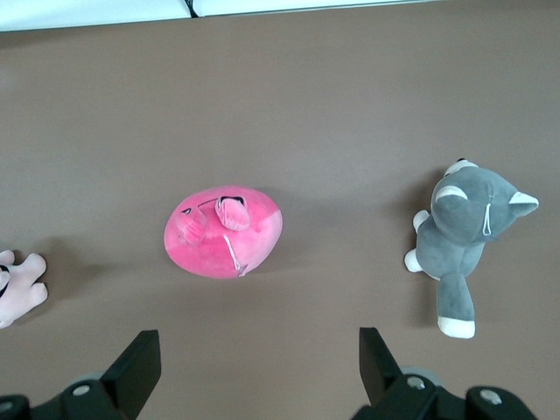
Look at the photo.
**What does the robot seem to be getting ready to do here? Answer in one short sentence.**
It seems to be getting ready to pick up one of the soft toys with its open gripper.

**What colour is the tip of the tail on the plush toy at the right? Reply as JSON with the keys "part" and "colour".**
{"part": "tail tip", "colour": "white"}

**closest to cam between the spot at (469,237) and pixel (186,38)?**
the spot at (469,237)

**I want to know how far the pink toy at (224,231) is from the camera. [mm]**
468 mm

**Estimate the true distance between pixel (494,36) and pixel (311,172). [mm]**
411 mm

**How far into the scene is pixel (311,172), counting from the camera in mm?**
620 mm

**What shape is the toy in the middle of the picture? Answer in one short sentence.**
It is a plump, rounded oval.

